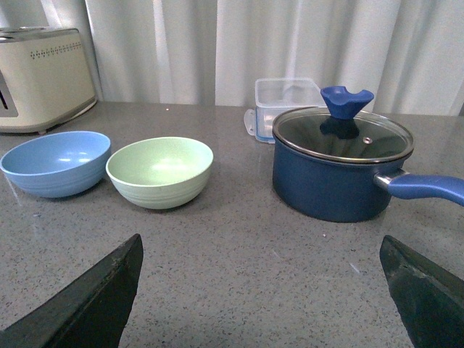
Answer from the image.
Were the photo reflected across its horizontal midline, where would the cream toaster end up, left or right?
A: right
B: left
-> B
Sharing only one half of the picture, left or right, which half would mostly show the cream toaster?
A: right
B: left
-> B
